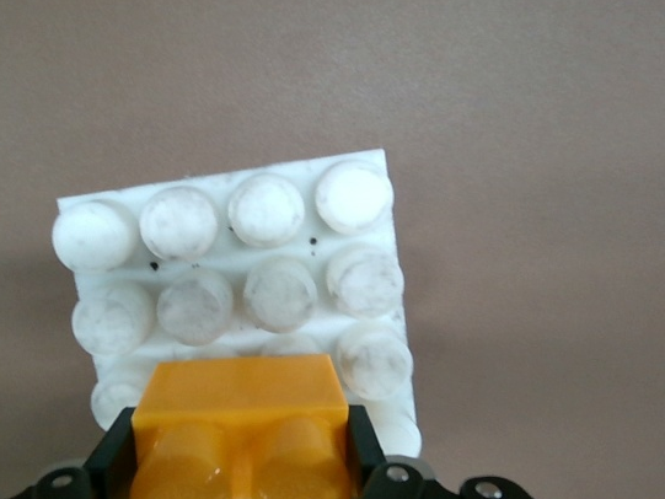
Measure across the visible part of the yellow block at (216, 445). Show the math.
Physical size ≈ 5.9 cm
Edge pixels: (137, 447), (343, 443)
Size in pixels = √((343 - 137)² + (447 - 443)²) = 206 px
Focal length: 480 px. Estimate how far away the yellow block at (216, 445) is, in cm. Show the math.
Distance from the camera = focal length · physical size / size in pixels = 480 · 5.9 / 206 = 13.7 cm
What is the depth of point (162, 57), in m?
0.18
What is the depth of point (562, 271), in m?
0.19
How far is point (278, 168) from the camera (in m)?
0.18
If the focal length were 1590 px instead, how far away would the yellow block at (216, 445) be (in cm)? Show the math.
Distance from the camera = focal length · physical size / size in pixels = 1590 · 5.9 / 206 = 45.5 cm
